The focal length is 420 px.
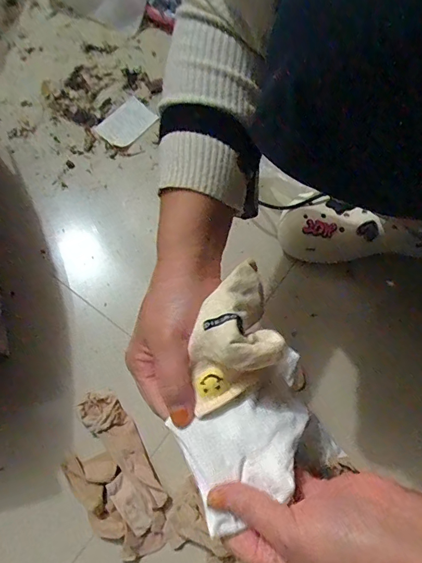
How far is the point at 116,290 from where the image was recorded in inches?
22.44

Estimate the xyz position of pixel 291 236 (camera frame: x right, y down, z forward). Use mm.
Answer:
(105, -58, 543)

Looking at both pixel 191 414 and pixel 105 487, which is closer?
pixel 191 414

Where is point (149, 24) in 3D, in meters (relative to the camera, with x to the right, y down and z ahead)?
(-0.106, -0.446, 0.721)

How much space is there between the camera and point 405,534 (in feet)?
0.696

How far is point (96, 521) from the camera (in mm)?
456

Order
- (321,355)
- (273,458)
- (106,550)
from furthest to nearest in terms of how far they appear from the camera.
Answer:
(321,355) > (106,550) > (273,458)

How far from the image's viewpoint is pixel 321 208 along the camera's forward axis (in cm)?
53.0

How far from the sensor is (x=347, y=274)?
56.2 cm

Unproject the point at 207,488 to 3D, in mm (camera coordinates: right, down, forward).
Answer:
(-2, 132, 264)

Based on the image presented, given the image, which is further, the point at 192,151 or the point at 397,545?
the point at 192,151

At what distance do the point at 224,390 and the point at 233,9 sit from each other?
0.263 meters

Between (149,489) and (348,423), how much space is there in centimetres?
25.0

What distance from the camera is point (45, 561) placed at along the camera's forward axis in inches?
17.78

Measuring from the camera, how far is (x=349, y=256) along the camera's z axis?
1.845 feet

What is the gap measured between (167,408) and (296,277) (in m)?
0.329

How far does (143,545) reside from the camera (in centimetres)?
45.1

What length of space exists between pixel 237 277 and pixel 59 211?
41.3 cm

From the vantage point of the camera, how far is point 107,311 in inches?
21.64

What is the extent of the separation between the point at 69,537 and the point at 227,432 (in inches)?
11.93

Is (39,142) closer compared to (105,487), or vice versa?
(105,487)

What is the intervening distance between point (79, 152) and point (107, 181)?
0.068m

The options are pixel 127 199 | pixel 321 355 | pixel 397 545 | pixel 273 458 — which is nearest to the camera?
pixel 397 545
